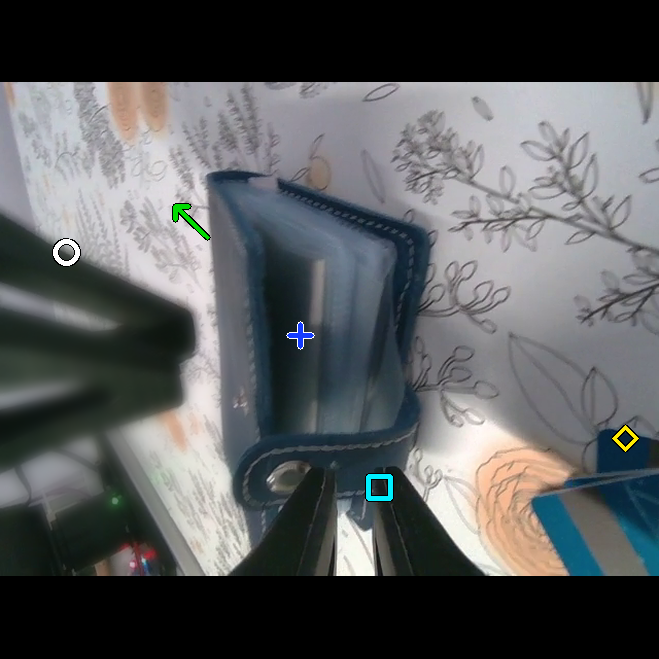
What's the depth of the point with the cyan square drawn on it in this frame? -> Approximately 8.1cm.
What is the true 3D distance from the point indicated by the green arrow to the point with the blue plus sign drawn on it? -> Approximately 13.8cm.
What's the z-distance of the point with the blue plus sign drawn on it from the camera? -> Approximately 10.3cm.
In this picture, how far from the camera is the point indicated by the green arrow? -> Approximately 20.9cm.
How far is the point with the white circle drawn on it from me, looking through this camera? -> Approximately 11.1cm.
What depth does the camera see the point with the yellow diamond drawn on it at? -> Approximately 7.7cm.
